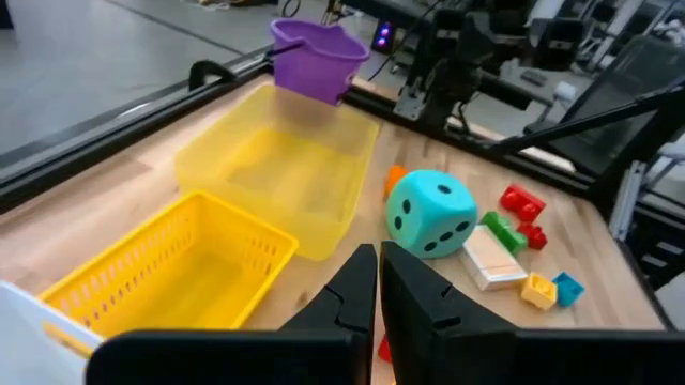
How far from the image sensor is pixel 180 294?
11.87 inches

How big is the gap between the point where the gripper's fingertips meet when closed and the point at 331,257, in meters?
0.281

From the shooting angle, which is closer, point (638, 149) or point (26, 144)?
point (638, 149)

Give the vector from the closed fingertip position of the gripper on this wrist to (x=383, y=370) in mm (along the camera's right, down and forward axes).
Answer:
(23, 132, 189)

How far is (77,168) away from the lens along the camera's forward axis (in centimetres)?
37.0

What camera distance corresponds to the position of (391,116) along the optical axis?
2.366 ft

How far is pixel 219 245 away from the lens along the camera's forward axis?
33.9cm

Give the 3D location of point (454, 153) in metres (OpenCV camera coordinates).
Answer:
(0.217, -0.085, 0.692)

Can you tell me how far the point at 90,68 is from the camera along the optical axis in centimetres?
234.2

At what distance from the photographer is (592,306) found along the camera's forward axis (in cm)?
44.5

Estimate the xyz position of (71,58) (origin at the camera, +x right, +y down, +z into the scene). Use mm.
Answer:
(-1906, -959, 2384)

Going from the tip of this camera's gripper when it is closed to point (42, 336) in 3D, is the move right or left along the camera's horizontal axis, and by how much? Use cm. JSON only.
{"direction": "left", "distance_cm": 19.2}

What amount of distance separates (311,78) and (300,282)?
332mm

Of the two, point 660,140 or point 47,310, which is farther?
point 660,140

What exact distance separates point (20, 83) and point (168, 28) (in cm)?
163.9

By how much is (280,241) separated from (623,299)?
0.482 m

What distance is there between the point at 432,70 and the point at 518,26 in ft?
0.764

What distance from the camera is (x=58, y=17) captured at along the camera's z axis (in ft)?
9.200

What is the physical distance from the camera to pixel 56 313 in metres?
0.190

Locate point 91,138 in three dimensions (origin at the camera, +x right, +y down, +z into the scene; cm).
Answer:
(-29.2, -6.6, 39.5)

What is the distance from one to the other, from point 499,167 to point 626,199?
0.225 m

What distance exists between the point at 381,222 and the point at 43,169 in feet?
1.220

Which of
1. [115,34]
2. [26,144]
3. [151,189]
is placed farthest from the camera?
[115,34]

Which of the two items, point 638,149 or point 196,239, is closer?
point 196,239

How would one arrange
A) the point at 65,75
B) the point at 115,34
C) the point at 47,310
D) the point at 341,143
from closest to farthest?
the point at 47,310 → the point at 341,143 → the point at 65,75 → the point at 115,34

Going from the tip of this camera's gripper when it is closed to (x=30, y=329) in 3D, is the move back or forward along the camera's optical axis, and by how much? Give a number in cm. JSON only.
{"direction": "forward", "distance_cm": 9.7}

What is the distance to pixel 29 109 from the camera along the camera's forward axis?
72.79 inches
